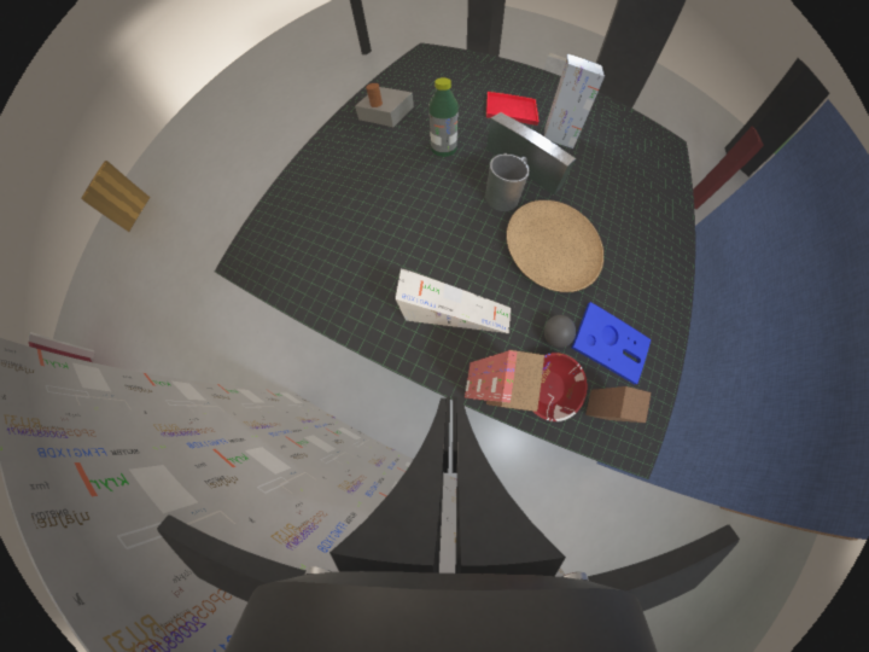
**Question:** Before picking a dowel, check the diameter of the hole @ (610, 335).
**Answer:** 4.0 cm

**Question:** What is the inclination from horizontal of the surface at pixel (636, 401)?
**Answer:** 0°

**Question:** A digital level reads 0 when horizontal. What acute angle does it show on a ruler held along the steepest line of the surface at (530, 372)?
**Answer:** 0°

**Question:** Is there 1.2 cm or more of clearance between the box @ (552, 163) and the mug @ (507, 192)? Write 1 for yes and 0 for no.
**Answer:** 1

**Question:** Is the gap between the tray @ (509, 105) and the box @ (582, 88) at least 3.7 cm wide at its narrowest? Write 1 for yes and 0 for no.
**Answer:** 0

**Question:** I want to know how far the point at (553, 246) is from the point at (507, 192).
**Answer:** 14.2 cm

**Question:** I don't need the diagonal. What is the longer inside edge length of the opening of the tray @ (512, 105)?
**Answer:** 13.3 cm

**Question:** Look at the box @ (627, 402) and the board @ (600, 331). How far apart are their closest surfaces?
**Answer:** 4.0 cm

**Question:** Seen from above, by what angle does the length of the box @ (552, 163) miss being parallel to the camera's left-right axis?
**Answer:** 44°

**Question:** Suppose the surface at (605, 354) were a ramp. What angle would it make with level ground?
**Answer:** 1°

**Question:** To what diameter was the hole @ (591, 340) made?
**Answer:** 2.1 cm

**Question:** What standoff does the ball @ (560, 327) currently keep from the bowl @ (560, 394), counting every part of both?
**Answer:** 1.3 cm

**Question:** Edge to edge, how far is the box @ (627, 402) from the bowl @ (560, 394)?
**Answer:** 2.7 cm

